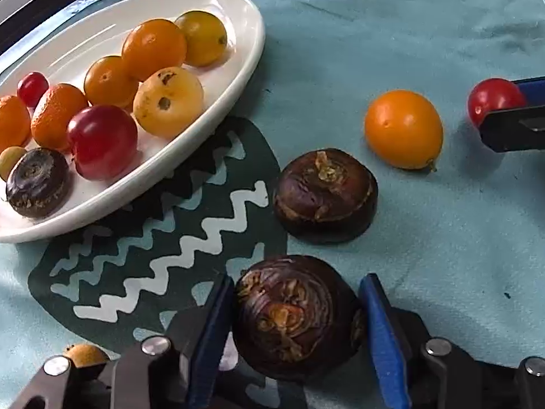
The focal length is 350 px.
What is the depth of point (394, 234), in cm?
14.2
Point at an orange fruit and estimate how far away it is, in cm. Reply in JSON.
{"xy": [403, 129], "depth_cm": 14.3}
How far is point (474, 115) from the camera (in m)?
0.135
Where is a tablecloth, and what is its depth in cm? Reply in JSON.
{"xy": [520, 229], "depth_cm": 13.2}
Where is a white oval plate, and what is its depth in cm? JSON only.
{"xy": [240, 5], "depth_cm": 22.2}
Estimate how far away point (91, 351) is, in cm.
10.9
